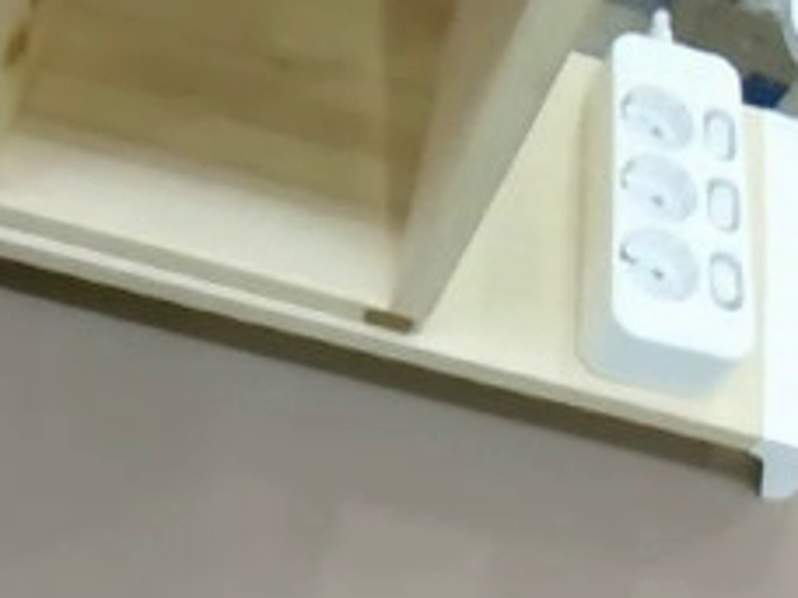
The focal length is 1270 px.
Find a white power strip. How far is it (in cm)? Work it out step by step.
Location: (666, 124)
Edges: (586, 204), (747, 204)
Apparent span = 747 - 586 = 161 px
True span ≈ 7.7 cm
Distance from the camera = focal length · true span / apparent span = 1270 · 7.7 / 161 = 60.7 cm
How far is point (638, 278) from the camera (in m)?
0.538
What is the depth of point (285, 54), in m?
0.585
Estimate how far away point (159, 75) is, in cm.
56.5
